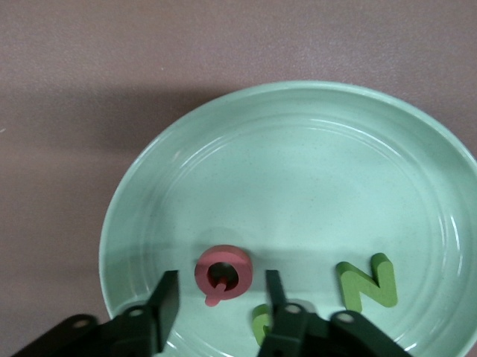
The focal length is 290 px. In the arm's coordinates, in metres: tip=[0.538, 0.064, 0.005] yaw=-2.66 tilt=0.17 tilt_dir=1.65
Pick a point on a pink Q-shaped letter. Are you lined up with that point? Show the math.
Pink Q-shaped letter: pixel (219, 288)
Going straight down, the gripper lands at: (221, 284)
Gap right in the image ≈ -0.001 m
Gap up in the image ≈ -0.002 m
Image right, in the arm's axes = (cos(yaw), sin(yaw)) = (cos(-2.66), sin(-2.66)) = (-0.886, -0.463)
Image up, in the arm's axes = (-sin(yaw), cos(yaw)) = (0.463, -0.886)
Move = gap right × image right + gap up × image up = -0.001 × (-0.886, -0.463) + (-0.002) × (0.463, -0.886) = (0.000, 0.002) m
Goal = tip + move = (0.538, 0.064) + (0.000, 0.002) = (0.538, 0.066) m
Length of the move = √(0.000² + 0.002²) = 0.002 m
Lined up (within 0.02 m)? 0.002 < 0.02, so yes
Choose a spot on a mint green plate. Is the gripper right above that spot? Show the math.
Mint green plate: pixel (310, 175)
Going straight down, the gripper lands at: (221, 284)
Gap right in the image ≈ 0.049 m
Gap up in the image ≈ 0.063 m
Image right, in the arm's axes = (cos(yaw), sin(yaw)) = (cos(-2.66), sin(-2.66)) = (-0.886, -0.463)
Image up, in the arm's axes = (-sin(yaw), cos(yaw)) = (0.463, -0.886)
Move = gap right × image right + gap up × image up = 0.049 × (-0.886, -0.463) + 0.063 × (0.463, -0.886) = (-0.014, -0.079) m
Goal = tip + move = (0.538, 0.064) + (-0.014, -0.079) = (0.524, -0.015) m
Length of the move = √((-0.014)² + (-0.079)²) = 0.080 m
Lined up (within 0.02 m)? 0.080 ≥ 0.02, so no
